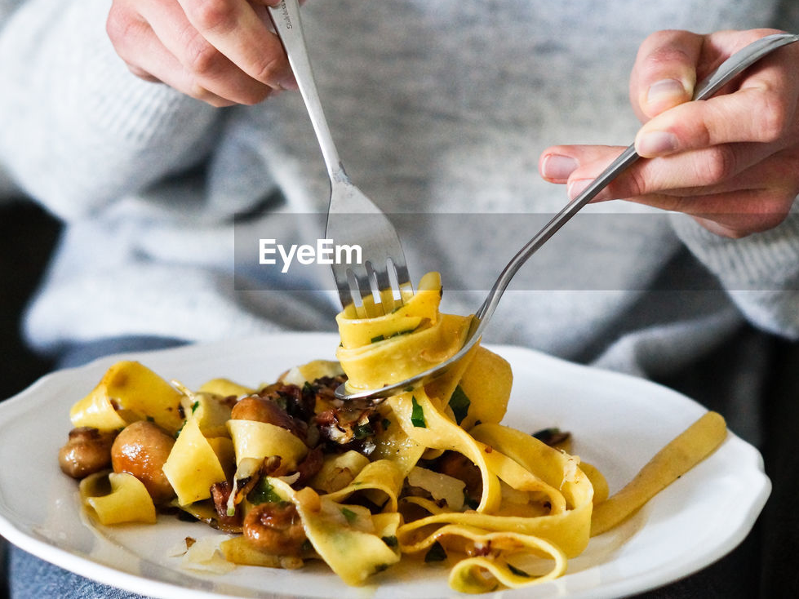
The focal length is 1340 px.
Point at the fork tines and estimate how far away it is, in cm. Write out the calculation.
Position in the image: (373, 286)
Edge pixels: (337, 286), (412, 287)
Size in pixels = √((412 - 337)² + (287 - 286)²) = 75 px
Actual size ≈ 2.6 cm
Depth = focal length × actual size / size in pixels = 1340 × 2.6 / 75 = 46.5 cm
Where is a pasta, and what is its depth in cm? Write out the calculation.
Position in the image: (353, 461)
Edge pixels: (77, 435), (708, 450)
Size in pixels = √((708 - 77)² + (450 - 435)²) = 631 px
Actual size ≈ 20.2 cm
Depth = focal length × actual size / size in pixels = 1340 × 20.2 / 631 = 42.9 cm
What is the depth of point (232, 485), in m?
0.420
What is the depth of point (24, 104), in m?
0.663
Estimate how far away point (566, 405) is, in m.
0.500
